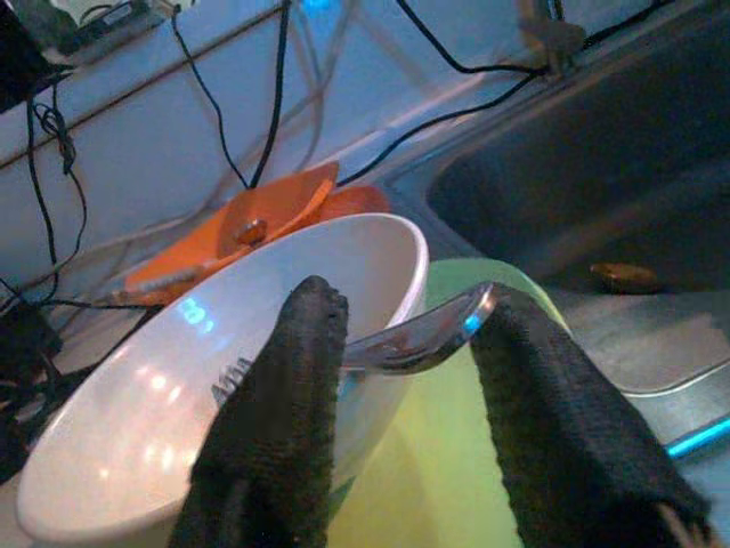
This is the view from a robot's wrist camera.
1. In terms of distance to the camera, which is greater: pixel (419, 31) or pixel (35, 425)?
Pixel (419, 31)
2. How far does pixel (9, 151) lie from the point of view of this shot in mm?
478 mm
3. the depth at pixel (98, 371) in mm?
222 mm
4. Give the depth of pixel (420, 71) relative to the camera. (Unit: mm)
537 mm
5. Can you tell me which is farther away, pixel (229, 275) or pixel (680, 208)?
Pixel (680, 208)
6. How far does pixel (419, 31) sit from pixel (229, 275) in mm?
395 mm
